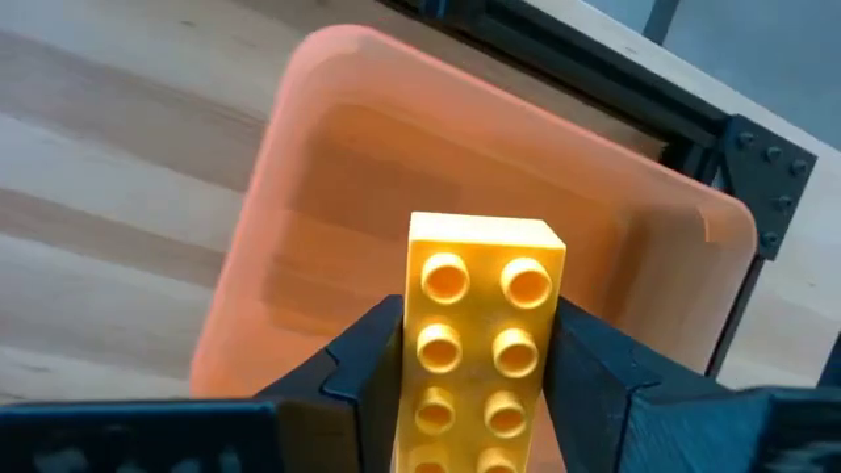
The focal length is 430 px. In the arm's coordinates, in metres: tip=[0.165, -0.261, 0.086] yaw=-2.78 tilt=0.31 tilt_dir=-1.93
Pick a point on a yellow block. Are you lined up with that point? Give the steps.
Yellow block: at (482, 329)
Going straight down, the gripper lands at: (469, 308)
Gap right in the picture ≈ -0.004 m
Gap up in the picture ≈ 0.001 m
Picture right, in the arm's axes = (cos(yaw), sin(yaw)) = (cos(-2.78), sin(-2.78)) = (-0.935, -0.354)
Picture up, in the arm's axes = (-sin(yaw), cos(yaw)) = (0.354, -0.935)
Move = gap right × picture right + gap up × picture up = -0.004 × (-0.935, -0.354) + 0.001 × (0.354, -0.935) = (0.004, 0.000) m
Goal = tip + move = (0.165, -0.261) + (0.004, 0.000) = (0.169, -0.261) m
Length of the move = √(0.004² + 0.000²) = 0.004 m
Lined up (within 0.02 m)? 0.004 < 0.02, so yes
